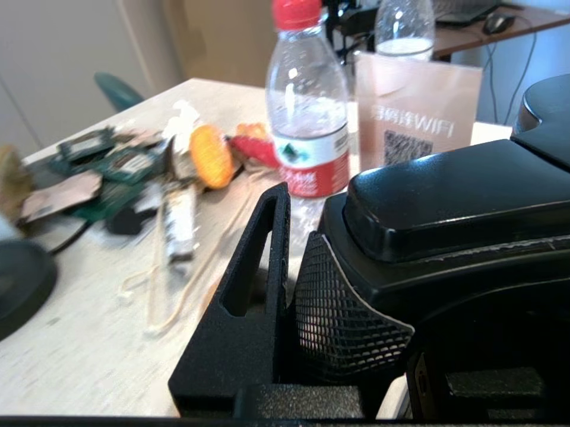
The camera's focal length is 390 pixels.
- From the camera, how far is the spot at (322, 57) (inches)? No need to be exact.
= 12
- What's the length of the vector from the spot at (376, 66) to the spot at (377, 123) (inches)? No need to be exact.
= 2
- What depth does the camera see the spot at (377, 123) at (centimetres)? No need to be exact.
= 35
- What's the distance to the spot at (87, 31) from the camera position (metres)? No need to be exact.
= 1.77
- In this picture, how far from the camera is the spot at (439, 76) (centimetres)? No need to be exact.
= 29
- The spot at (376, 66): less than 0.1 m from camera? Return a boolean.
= False
